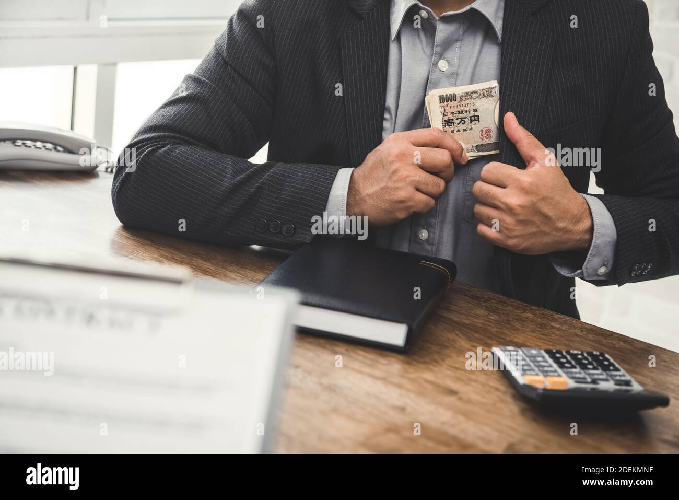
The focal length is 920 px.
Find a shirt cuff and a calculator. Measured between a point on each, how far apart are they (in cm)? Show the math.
Shirt cuff: pixel (597, 249), depth ≈ 102.7 cm
Calculator: pixel (574, 380), depth ≈ 75.0 cm
Difference in the image plane ≈ 14.4 cm
Depth difference = 102.7 − 75.0 = 27.7 cm
Straight-line distance = √(difference in the image plane² + depth difference²) = √(14.4² + 27.7²) = 31.2 cm
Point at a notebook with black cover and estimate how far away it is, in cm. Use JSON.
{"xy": [363, 291], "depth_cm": 83.8}
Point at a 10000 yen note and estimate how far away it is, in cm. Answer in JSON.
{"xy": [468, 115], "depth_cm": 106.9}
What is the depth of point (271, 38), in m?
1.124
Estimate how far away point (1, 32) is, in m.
1.354
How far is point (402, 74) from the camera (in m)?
1.121
